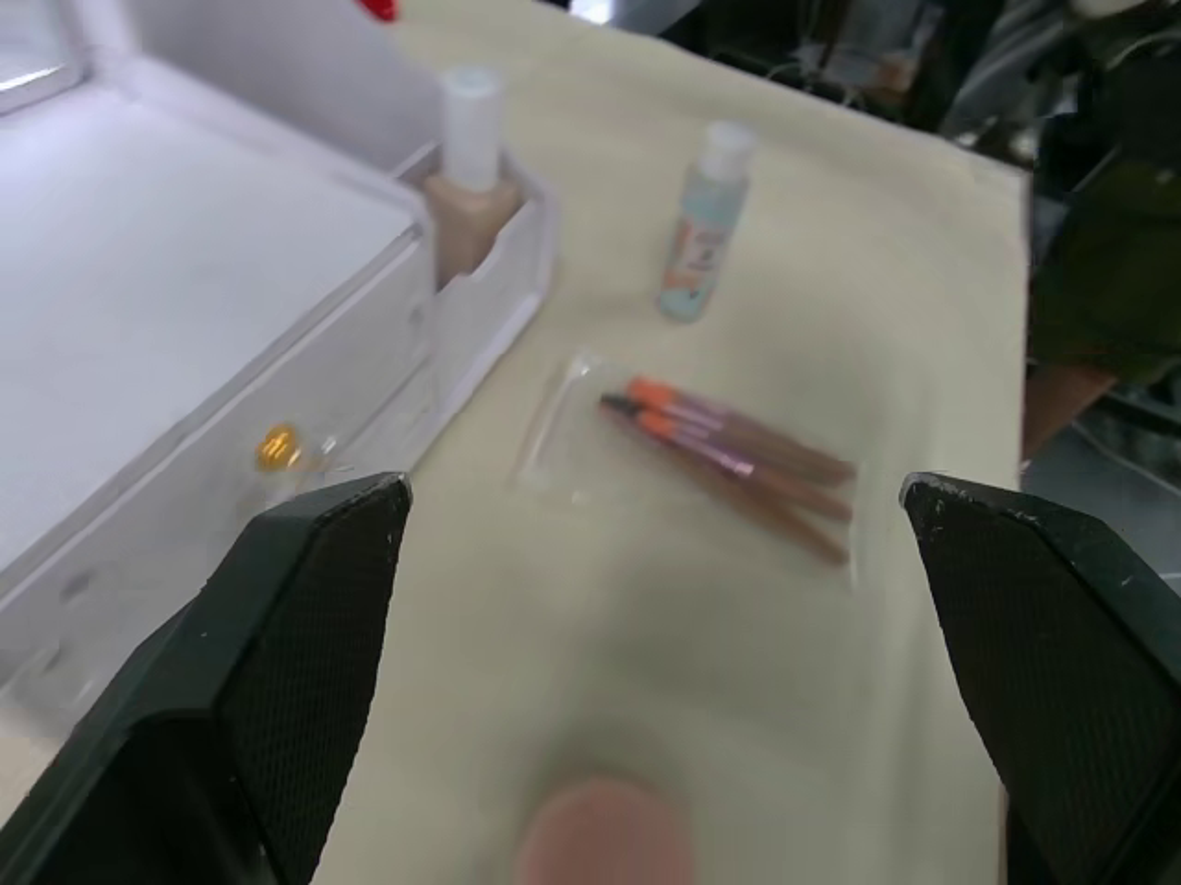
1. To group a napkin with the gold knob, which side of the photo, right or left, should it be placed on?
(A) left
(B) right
A
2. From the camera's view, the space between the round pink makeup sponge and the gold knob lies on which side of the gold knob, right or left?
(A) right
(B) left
A
